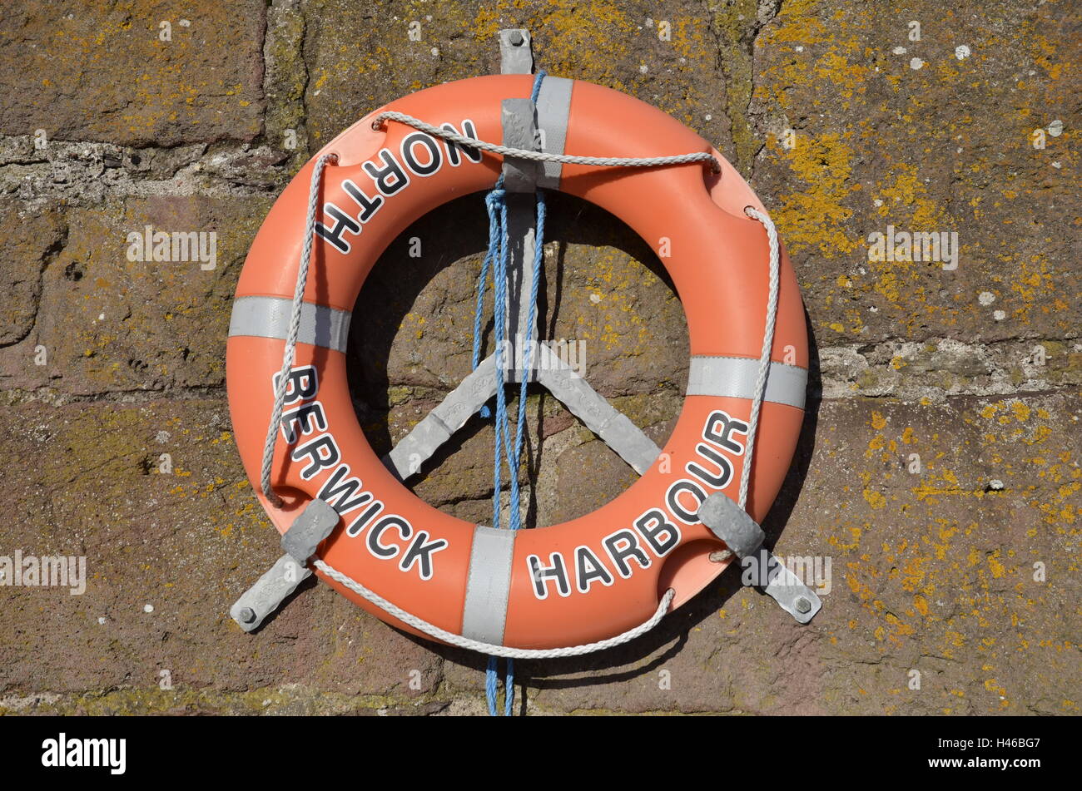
The orange life ring at column 577, row 550 has a width of 0.73 m.
By my estimate, the orange life ring at column 577, row 550 is 1.33 m from the camera.
From the viewpoint of this photo, the white rope at column 488, row 646 is 1.32 m away.
